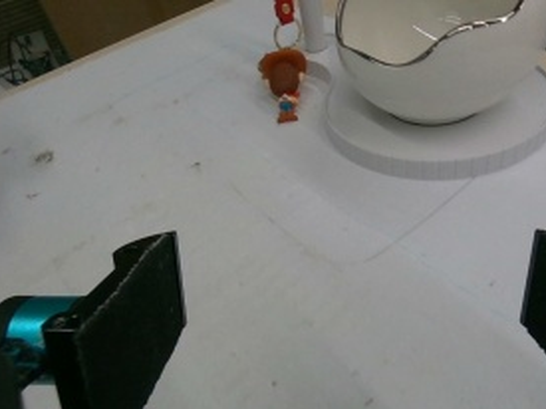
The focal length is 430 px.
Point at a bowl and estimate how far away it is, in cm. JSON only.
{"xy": [437, 54], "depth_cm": 23.2}
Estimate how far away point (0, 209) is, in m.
0.337
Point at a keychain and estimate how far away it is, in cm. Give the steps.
Location: (282, 64)
Edge pixels: (264, 57), (307, 65)
Apparent size = √((307 - 264)² + (65 - 57)²) = 44 px
Physical size ≈ 3.8 cm
Depth = focal length · physical size / apparent size = 430 · 3.8 / 44 = 37.1 cm
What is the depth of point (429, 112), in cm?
27.0
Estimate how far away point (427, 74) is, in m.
0.242
